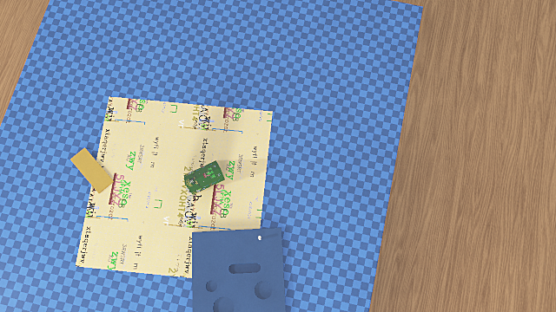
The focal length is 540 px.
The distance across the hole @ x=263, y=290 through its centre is 3 centimetres.
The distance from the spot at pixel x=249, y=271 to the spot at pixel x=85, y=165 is 35 centimetres.
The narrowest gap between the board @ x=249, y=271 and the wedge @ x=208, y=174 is 7 centimetres.
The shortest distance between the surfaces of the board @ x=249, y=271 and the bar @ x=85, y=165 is 17 centimetres.
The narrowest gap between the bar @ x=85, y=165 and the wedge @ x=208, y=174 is 12 centimetres.
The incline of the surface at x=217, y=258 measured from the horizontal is 0°.
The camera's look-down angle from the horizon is 74°.
